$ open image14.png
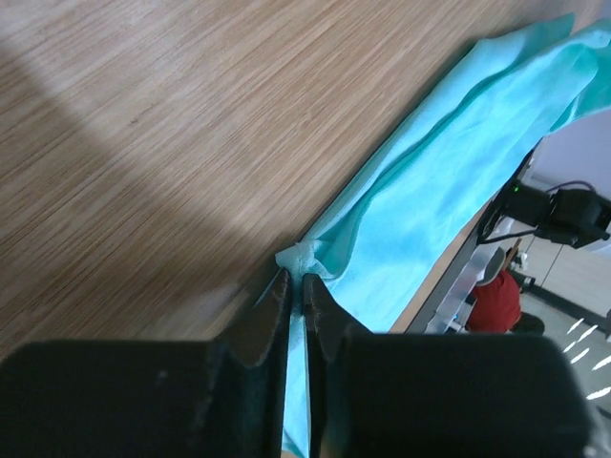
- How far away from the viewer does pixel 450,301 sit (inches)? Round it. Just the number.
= 30
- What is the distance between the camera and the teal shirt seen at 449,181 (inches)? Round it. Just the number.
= 10
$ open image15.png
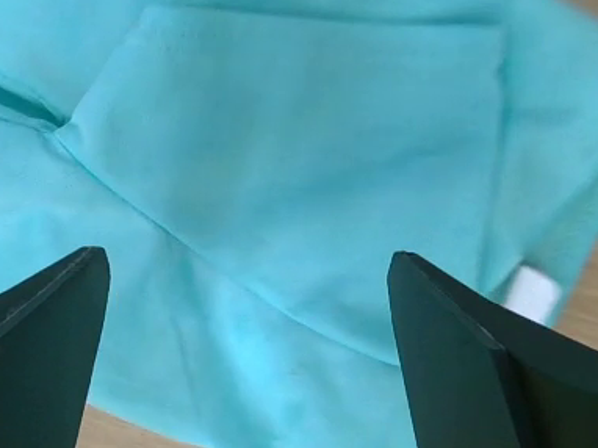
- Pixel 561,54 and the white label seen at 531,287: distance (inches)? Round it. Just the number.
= 4
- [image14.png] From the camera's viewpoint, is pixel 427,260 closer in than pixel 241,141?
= No.
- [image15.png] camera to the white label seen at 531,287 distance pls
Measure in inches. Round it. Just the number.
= 10
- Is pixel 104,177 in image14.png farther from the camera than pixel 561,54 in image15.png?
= No.
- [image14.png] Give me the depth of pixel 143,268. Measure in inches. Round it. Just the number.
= 4
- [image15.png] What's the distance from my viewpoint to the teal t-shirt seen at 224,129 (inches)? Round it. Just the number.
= 10
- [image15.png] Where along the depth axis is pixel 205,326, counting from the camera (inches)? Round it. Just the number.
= 10
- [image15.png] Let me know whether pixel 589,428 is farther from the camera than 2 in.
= Yes.
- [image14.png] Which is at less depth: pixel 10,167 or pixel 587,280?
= pixel 10,167
